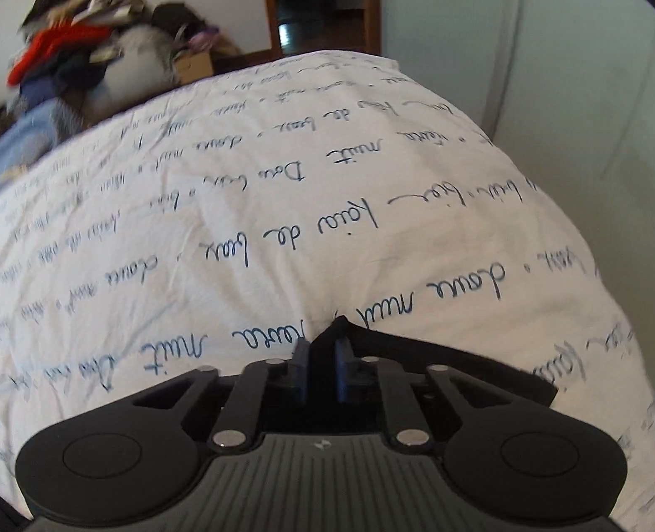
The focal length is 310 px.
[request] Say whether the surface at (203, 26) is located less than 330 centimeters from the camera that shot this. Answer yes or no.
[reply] yes
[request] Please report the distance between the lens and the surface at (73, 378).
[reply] 14.0 centimeters
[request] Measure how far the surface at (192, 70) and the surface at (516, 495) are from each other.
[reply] 201.0 centimeters
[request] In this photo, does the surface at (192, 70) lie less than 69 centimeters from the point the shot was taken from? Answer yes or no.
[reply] no
